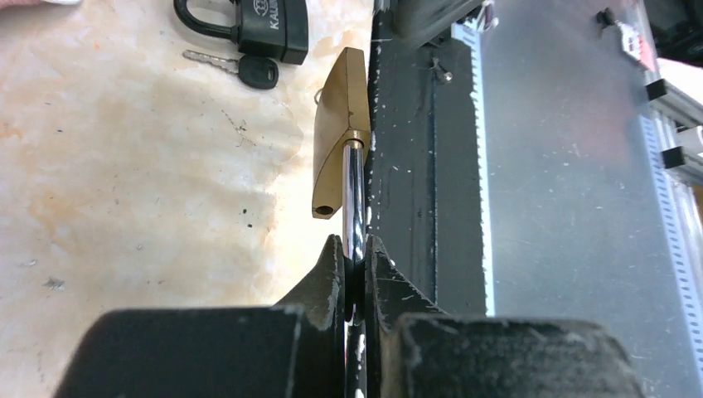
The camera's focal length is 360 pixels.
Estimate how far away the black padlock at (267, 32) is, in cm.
24.3
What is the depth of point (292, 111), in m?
0.267
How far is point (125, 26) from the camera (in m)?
0.226
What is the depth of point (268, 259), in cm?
22.9
